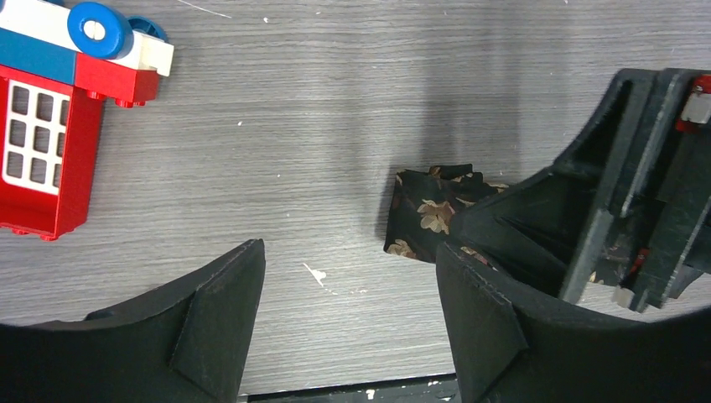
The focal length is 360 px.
Q: How do the spot at pixel column 483, row 360 and the spot at pixel column 274, row 330 compare, which is closer to the camera?
A: spot at pixel column 483, row 360
Q: the spot at pixel column 345, row 167 or the spot at pixel column 551, row 212 nearer to camera
A: spot at pixel column 551, row 212
Q: I'd like to know which is nearer the camera: the spot at pixel column 422, row 81 or the spot at pixel column 462, row 383.
A: spot at pixel column 462, row 383
Q: From the camera, how far is the spot at pixel column 663, row 97, in millimeters? Just the number.
A: 111
Q: Calculate the distance from the spot at pixel column 483, row 360 to the spot at pixel column 422, row 81. In millimeters, please. Just the number.
A: 219
